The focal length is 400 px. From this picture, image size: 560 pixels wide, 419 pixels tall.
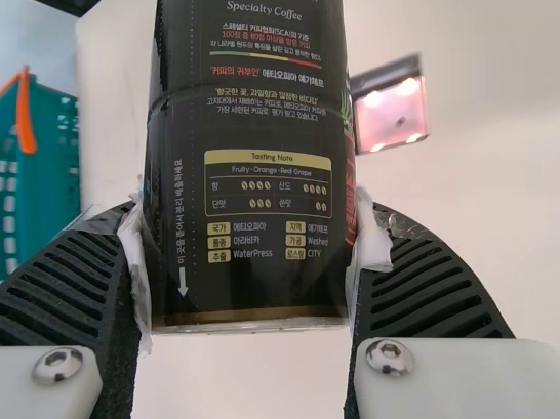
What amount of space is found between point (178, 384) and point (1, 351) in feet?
1.136

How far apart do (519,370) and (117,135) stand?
0.455 meters

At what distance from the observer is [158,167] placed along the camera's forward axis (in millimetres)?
100

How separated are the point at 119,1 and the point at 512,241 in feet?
1.502

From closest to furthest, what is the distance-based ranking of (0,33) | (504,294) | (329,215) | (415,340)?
(415,340) → (329,215) → (504,294) → (0,33)

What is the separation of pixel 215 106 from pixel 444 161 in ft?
0.558

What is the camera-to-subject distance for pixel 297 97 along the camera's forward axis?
10.1cm

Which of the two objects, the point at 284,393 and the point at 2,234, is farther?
the point at 2,234

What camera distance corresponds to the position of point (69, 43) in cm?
63.8

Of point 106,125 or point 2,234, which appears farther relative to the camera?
point 2,234

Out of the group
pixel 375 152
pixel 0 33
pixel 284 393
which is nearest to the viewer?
pixel 375 152

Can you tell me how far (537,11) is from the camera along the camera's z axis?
0.200 meters

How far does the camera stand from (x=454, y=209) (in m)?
0.224

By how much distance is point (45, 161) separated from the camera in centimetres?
47.8

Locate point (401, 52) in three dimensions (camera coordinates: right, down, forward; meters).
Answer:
(0.074, -0.095, 0.244)

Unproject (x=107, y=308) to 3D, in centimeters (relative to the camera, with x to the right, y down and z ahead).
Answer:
(-3.4, 1.9, 7.8)

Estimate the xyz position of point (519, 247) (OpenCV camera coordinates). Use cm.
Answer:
(12.2, 1.9, 20.4)

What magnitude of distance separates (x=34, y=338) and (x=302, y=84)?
80 millimetres

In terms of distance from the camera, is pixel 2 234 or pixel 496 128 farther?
pixel 2 234

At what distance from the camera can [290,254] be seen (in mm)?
93

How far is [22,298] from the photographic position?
0.259 feet

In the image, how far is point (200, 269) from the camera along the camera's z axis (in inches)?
3.58

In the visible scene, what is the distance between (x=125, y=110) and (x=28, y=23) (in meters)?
0.296
